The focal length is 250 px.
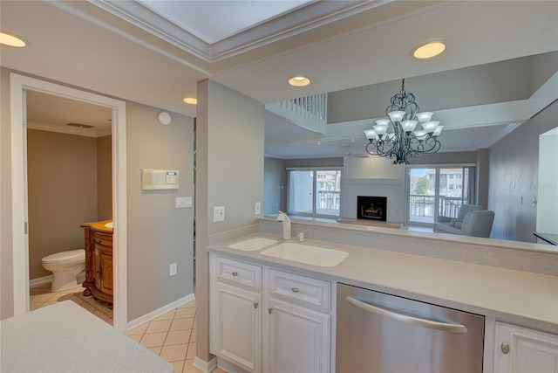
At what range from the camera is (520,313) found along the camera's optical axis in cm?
95

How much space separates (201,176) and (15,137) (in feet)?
3.89

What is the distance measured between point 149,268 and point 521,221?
16.0 ft

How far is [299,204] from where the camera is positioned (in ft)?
32.2

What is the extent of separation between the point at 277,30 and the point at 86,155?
3.62 meters

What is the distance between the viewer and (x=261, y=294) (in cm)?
157

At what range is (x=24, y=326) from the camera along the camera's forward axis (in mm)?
815

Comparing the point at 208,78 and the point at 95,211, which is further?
the point at 95,211

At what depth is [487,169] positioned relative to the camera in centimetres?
627

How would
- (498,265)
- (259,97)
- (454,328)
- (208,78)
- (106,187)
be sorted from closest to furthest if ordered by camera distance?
(454,328) < (498,265) < (208,78) < (259,97) < (106,187)

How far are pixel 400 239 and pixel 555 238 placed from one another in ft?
7.98

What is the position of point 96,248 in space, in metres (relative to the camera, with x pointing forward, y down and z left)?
(2.64, 0.64, 1.90)

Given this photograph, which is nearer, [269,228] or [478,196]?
[269,228]

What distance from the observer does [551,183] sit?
2969mm

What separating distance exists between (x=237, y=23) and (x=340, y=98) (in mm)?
4670

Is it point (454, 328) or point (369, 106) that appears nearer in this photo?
point (454, 328)

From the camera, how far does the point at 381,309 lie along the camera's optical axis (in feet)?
3.86

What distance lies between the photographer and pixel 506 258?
4.58 ft

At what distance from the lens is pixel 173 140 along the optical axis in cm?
267

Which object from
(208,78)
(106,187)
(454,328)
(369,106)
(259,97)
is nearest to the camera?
(454,328)

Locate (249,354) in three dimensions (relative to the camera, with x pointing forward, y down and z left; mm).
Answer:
(1623, 1066, 186)

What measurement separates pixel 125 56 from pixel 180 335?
222cm

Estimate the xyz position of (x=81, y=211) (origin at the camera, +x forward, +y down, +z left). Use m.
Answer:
(3.62, 0.36, 2.80)
